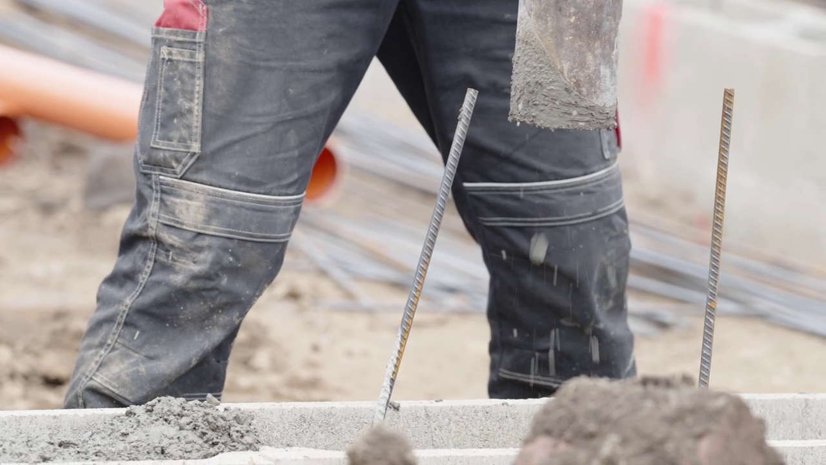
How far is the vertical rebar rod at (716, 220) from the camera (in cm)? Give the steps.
Opposite edges: (730, 88), (703, 388)
True span: about 37.7 cm
Apparent span = sqrt((730 - 703)^2 + (388 - 88)^2) = 301 px
Focal length: about 5590 px
Depth = focal length * true span / apparent span = 5590 * 37.7 / 301 = 700.1 cm
